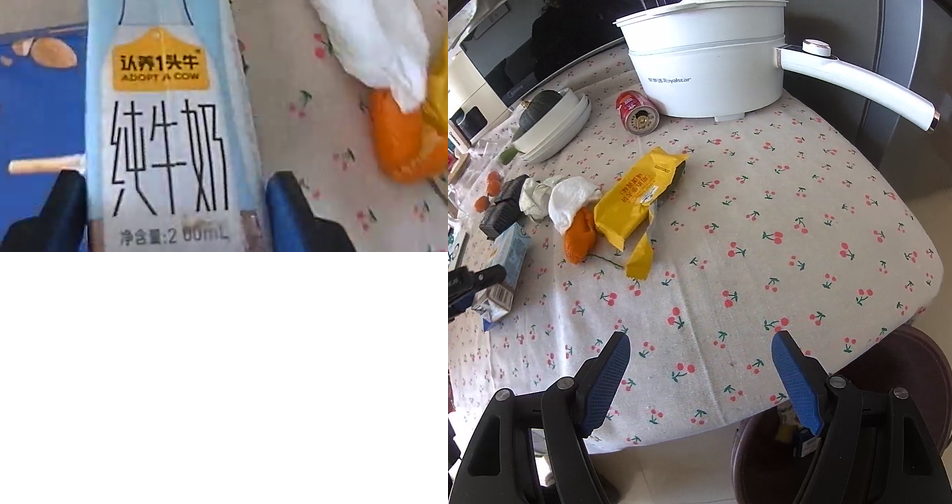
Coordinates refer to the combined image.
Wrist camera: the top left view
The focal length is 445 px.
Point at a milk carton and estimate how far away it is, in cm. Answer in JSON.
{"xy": [169, 136], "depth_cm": 11.2}
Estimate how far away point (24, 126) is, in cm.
15.1
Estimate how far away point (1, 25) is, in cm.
18.2
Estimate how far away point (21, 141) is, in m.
0.15
